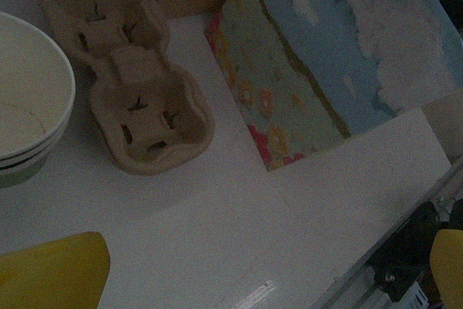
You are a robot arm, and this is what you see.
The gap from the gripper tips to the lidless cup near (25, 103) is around 25.4cm.
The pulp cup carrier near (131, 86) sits 30.8cm from the camera.
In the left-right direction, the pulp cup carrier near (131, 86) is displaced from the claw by 12.9cm left.
